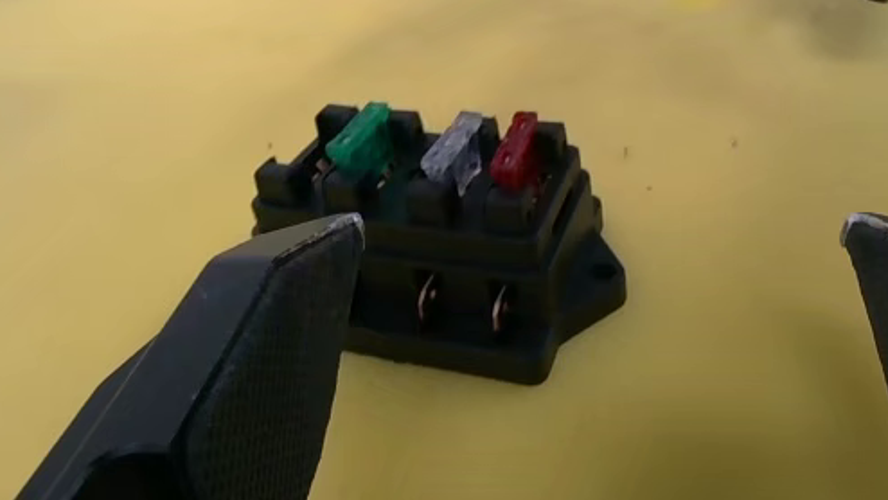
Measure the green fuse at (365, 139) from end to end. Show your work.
Real size ≈ 1.2 cm
Opposite edges: (349, 123), (389, 164)
Apparent size = √((389 - 349)² + (164 - 123)²) = 57 px
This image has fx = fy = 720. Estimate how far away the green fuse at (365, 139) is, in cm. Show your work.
Depth = focal length · real size / apparent size = 720 · 1.2 / 57 = 15.2 cm
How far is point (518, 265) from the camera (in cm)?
13.0
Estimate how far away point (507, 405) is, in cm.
12.6
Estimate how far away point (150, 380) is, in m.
0.06
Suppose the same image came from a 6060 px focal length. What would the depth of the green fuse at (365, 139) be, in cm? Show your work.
Depth = focal length · real size / apparent size = 6060 · 1.2 / 57 = 127.6 cm
